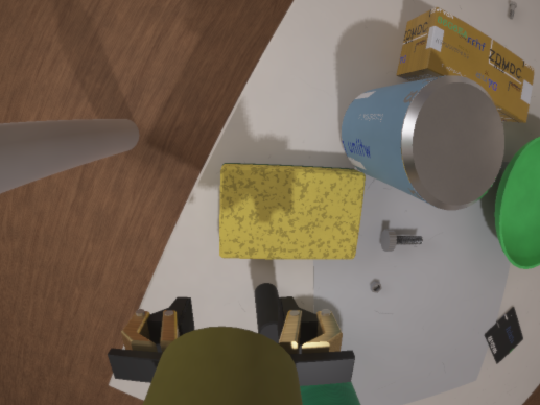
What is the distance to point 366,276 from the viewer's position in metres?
0.290

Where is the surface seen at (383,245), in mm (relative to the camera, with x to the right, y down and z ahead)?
(99, 37, 275)

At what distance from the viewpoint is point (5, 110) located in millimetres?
765

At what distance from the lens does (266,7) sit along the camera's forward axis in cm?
78.6

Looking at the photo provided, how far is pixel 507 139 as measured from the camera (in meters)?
0.274

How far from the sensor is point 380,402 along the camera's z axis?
0.339m

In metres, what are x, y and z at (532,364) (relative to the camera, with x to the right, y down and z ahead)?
(0.430, 0.258, 0.373)

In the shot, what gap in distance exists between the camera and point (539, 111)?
27.0 centimetres

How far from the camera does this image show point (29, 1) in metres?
0.691

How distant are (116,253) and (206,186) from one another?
0.786 meters

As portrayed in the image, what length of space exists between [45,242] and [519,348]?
1205 mm

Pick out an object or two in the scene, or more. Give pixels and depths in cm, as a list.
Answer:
- sponge (289,212): 24.3 cm
- bolt (391,240): 26.4 cm
- cylinder (266,310): 24.0 cm
- can (427,139): 15.1 cm
- nut (374,284): 28.8 cm
- bowl (536,201): 28.9 cm

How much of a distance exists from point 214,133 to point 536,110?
2.417 feet

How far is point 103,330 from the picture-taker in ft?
3.186

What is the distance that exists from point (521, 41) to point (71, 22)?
1.023 meters
